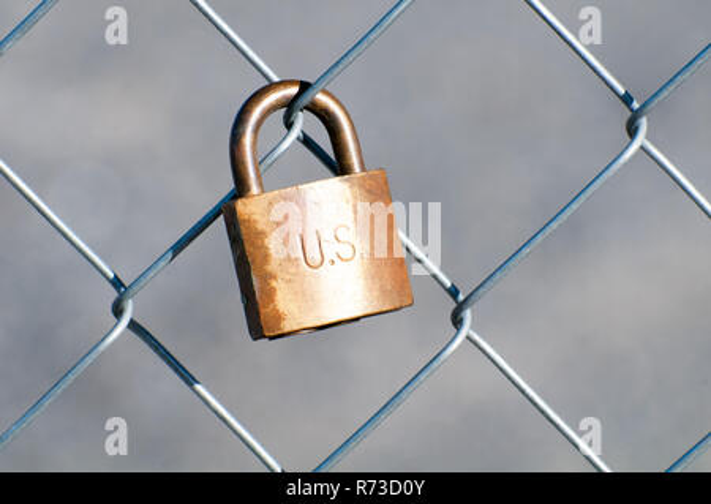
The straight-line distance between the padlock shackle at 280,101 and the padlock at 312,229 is 3.2 cm.
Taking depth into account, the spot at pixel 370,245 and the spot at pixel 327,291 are 1.6 cm apart.
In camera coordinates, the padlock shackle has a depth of 35.3 cm.
